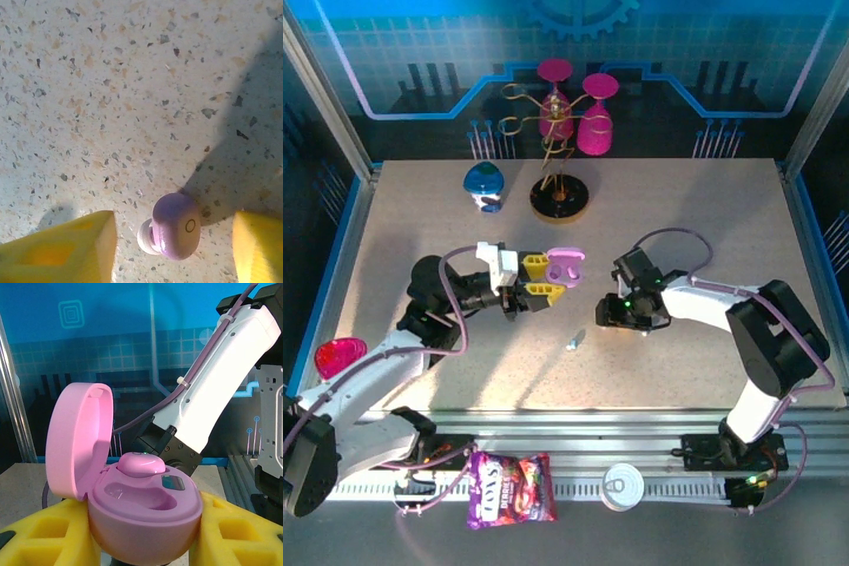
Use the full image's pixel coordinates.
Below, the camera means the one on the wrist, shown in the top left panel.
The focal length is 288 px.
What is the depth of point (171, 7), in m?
0.09
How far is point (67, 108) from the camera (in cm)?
11.2
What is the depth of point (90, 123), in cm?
10.9
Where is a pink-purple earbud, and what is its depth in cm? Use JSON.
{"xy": [176, 224], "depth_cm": 8.8}
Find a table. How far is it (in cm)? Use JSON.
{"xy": [117, 50], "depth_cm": 9.7}
